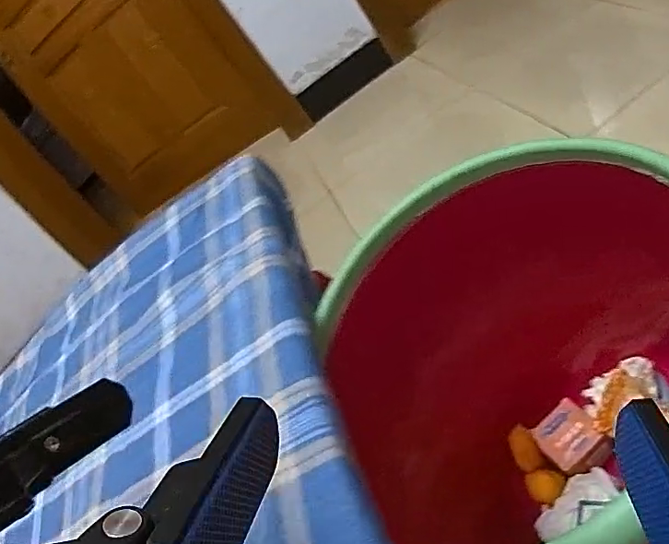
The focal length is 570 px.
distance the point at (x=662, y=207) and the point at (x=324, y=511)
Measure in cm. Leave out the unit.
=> 21.4
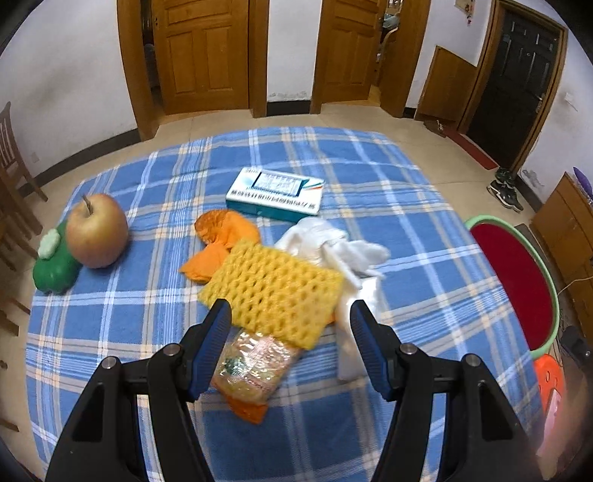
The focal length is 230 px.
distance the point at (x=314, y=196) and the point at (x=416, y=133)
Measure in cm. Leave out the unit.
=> 206.3
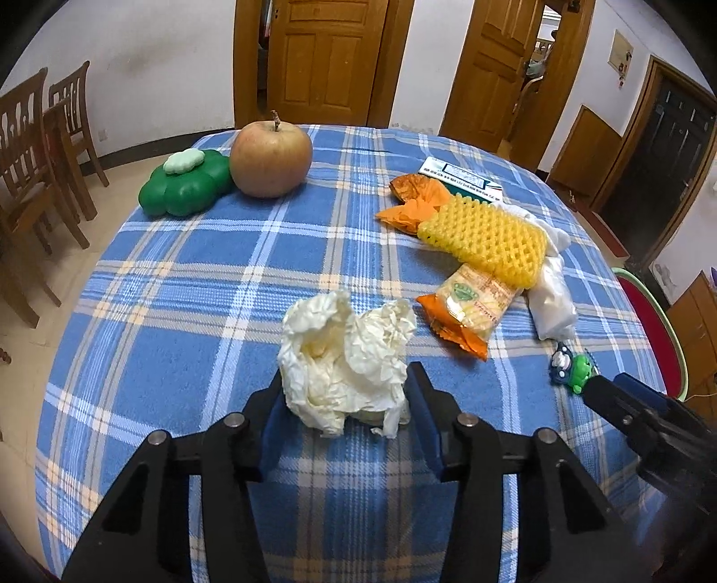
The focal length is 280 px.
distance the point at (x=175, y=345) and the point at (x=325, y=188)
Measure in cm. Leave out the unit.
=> 17.4
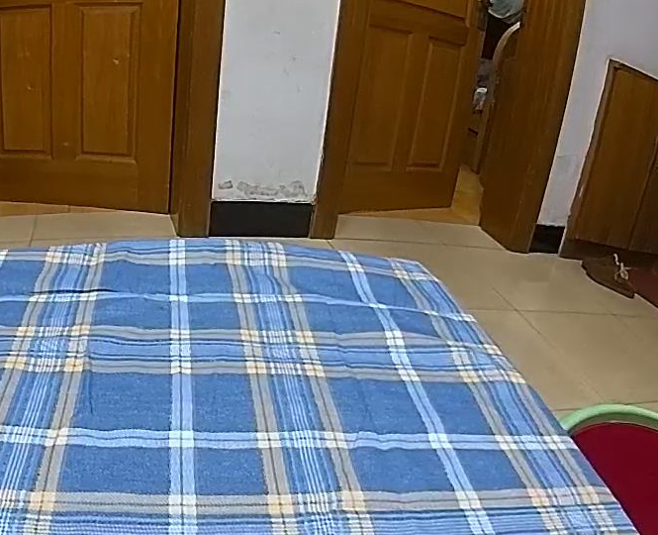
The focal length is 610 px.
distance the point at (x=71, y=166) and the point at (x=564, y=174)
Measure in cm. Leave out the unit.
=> 193.3
